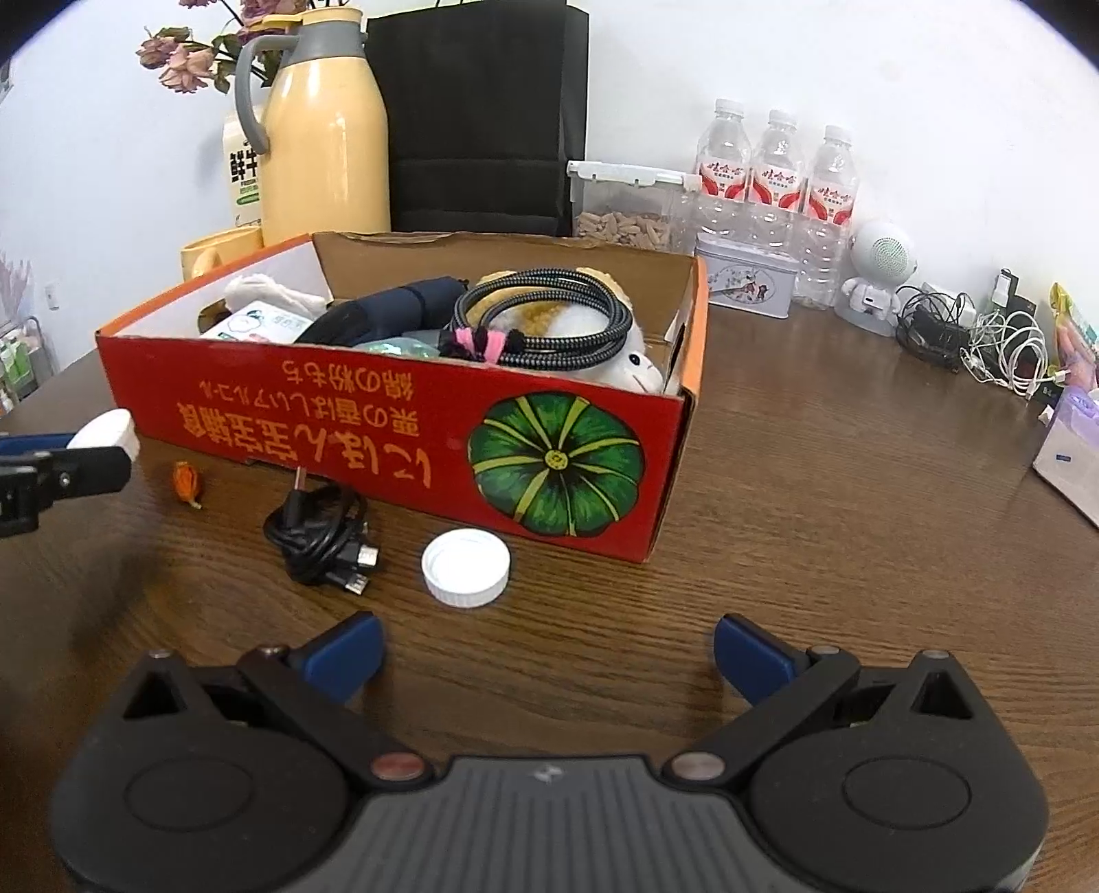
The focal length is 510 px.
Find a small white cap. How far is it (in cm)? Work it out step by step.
Location: (467, 562)
Endpoints: (422, 568), (509, 568)
Size in the image = 509 − 422 = 87 px
Real size ≈ 3.0 cm
Depth = focal length × real size / size in the image = 510 × 3.0 / 87 = 17.6 cm
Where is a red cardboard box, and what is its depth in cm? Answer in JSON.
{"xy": [570, 463], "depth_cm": 16.6}
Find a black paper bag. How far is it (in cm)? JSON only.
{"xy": [482, 85], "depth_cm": 40.3}
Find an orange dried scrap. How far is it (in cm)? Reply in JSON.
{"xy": [185, 479], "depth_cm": 19.7}
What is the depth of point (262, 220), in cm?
40.7
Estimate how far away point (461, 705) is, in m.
0.14
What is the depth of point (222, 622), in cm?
15.3
